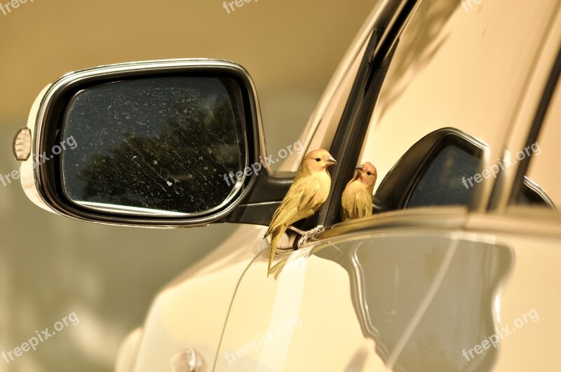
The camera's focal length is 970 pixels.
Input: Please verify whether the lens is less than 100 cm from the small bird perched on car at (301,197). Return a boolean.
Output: true
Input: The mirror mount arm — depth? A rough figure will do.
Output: 96 cm
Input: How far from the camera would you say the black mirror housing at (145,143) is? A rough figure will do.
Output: 101 cm
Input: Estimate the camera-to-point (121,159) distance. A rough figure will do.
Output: 102 cm
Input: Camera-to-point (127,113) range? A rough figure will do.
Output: 105 cm
